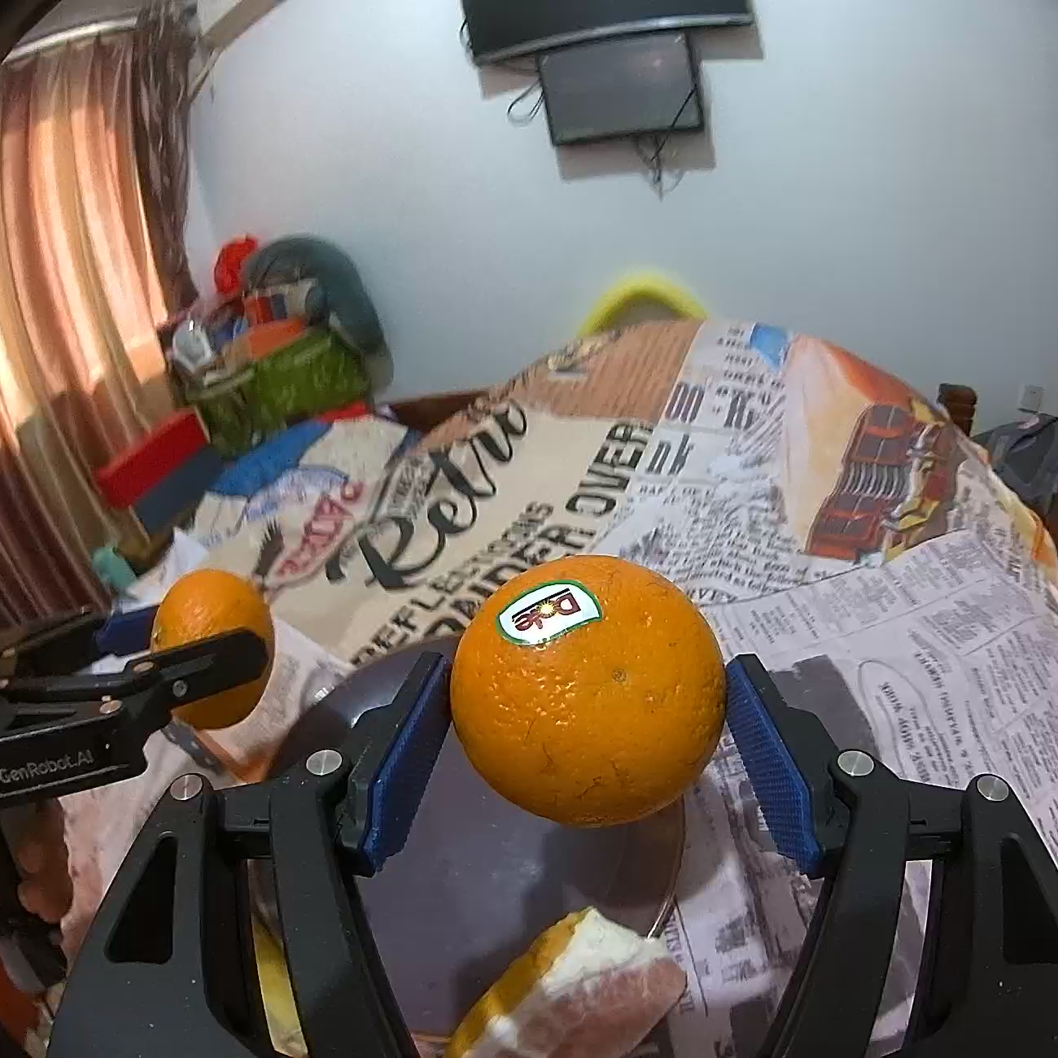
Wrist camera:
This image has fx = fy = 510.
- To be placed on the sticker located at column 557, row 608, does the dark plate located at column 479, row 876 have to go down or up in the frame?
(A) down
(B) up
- B
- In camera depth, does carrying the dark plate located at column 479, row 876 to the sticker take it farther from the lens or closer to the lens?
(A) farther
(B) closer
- B
